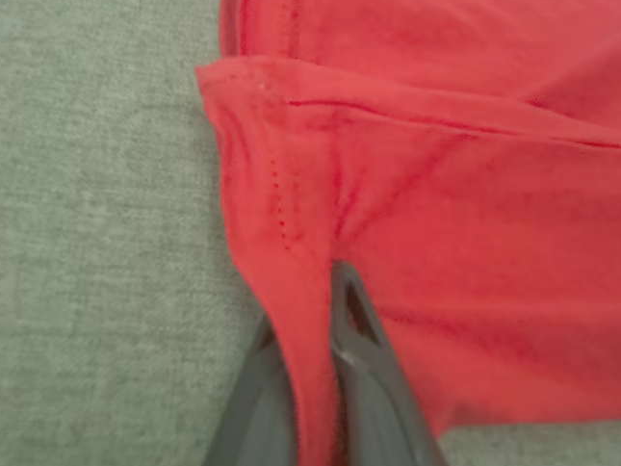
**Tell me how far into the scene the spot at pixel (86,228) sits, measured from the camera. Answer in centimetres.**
9.1 cm

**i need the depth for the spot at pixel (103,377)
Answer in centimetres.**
8.0 cm

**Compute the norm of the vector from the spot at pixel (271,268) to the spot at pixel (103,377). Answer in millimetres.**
36 mm

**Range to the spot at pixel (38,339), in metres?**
0.080 m

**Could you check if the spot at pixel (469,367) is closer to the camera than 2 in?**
Nope

